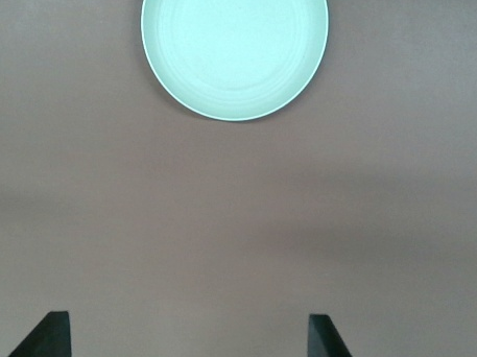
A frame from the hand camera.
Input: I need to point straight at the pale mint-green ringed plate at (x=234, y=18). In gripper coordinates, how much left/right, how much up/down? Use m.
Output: The sideways and vertical offset from the gripper's axis to the pale mint-green ringed plate at (x=234, y=18) is 0.032 metres to the right and 0.214 metres up.
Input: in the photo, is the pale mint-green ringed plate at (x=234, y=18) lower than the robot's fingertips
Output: No.
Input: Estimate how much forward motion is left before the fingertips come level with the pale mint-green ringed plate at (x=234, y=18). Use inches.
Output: The pale mint-green ringed plate at (x=234, y=18) is 14.2 inches ahead.
